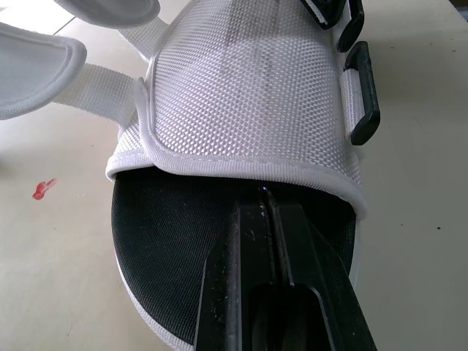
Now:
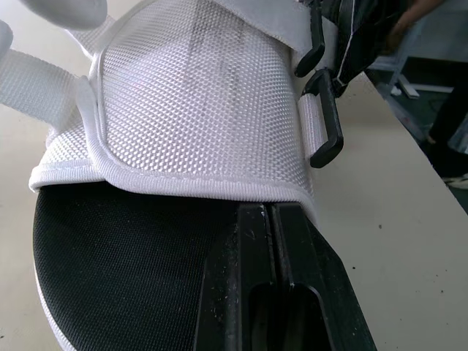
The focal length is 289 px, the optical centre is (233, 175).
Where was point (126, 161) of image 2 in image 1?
moved
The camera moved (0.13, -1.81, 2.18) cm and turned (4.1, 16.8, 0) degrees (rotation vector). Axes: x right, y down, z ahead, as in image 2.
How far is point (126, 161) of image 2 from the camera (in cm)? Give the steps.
Same point in image 1: it moved, so can't triangulate
Estimated depth ≈ 8.7 cm
